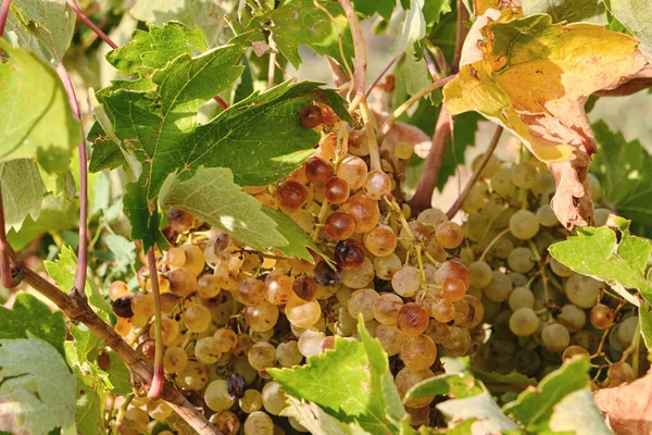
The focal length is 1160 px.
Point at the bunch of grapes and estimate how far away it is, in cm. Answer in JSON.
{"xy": [539, 282], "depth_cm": 59.9}
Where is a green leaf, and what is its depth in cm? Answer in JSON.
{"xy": [223, 207], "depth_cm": 46.2}
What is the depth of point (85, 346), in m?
0.484
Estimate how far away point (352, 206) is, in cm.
49.2
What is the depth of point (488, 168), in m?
0.644
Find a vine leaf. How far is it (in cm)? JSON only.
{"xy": [546, 91], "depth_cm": 50.1}
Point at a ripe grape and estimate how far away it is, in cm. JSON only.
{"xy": [362, 212], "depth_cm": 48.9}
